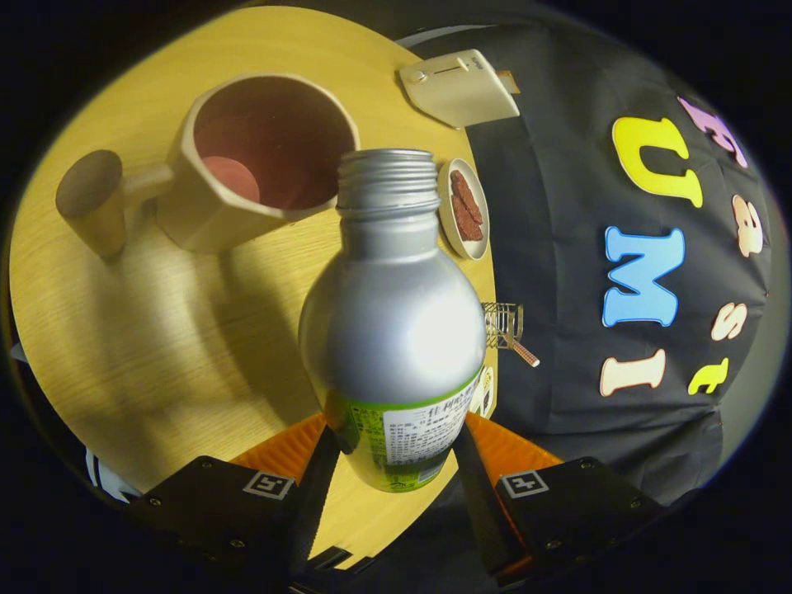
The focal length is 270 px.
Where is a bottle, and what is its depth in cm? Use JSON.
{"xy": [394, 330], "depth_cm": 7.1}
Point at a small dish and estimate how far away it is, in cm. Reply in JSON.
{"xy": [464, 211], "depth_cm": 46.3}
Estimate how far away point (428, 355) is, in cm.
7.4
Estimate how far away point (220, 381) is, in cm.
16.9
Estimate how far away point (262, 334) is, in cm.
20.1
